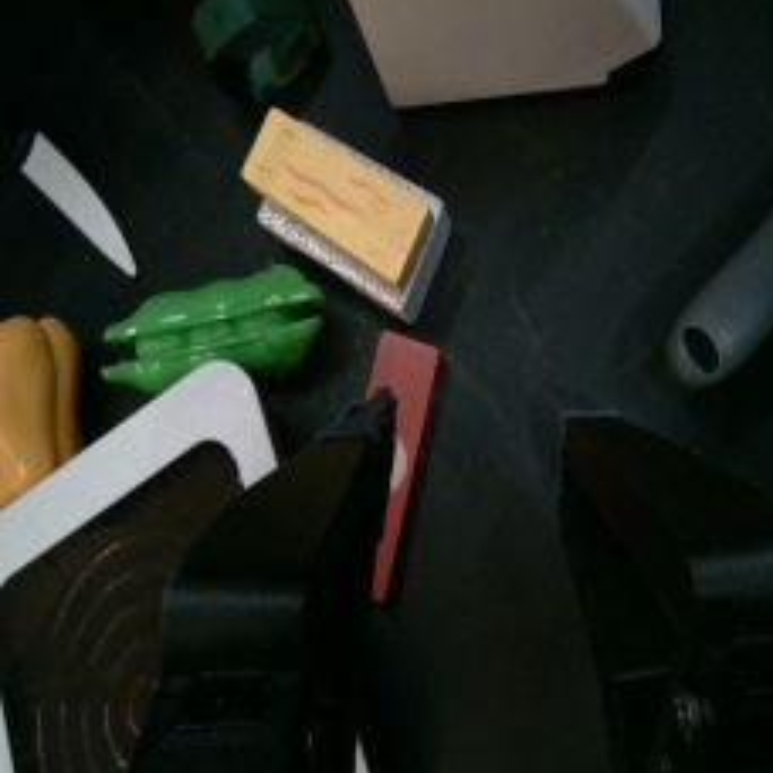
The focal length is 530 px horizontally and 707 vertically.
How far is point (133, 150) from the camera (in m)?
0.26
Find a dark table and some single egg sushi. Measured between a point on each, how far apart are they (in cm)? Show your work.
Dark table: pixel (611, 252), depth ≈ 20.5 cm
Single egg sushi: pixel (344, 198), depth ≈ 20.0 cm
Offset across the image ≈ 10.3 cm
Depth offset = 20.5 - 20.0 = 0.5 cm
Straight-line distance = sqrt(offset across the image^2 + depth offset^2) = sqrt(10.3^2 + 0.5^2) = 10.3 cm
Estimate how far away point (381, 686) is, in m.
0.20
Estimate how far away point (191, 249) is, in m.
0.24
